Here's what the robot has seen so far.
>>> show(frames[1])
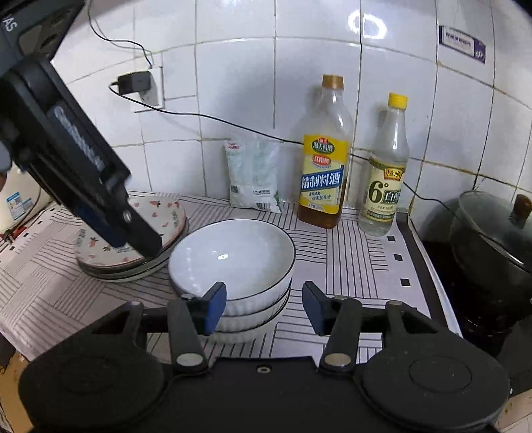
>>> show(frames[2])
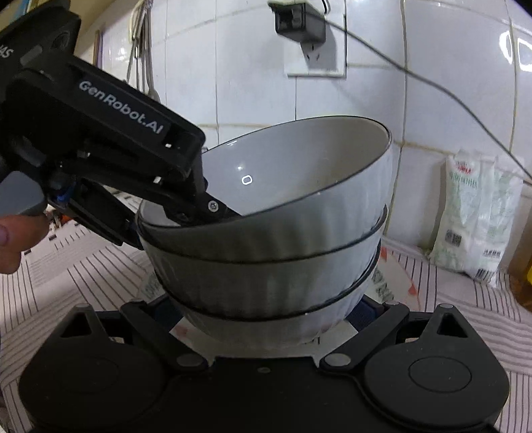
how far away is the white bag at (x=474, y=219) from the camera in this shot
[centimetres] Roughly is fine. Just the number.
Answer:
20
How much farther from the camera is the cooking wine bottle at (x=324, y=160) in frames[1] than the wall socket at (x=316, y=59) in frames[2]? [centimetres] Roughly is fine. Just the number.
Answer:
11
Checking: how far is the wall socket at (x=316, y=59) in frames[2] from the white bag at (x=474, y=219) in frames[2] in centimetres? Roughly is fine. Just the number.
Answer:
28
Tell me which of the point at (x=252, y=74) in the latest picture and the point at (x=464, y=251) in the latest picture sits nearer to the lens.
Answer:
point at (x=464, y=251) in the latest picture
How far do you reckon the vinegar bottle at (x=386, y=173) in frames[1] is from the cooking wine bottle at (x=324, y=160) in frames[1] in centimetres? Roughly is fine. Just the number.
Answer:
10
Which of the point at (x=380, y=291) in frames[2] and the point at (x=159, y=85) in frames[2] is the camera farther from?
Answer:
point at (x=159, y=85) in frames[2]
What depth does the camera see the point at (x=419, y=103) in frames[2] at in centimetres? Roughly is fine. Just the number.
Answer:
24
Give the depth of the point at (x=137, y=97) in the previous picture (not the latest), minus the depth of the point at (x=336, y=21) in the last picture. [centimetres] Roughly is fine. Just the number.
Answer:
21
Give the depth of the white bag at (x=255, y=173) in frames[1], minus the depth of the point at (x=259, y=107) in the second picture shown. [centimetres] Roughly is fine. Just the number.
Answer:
9
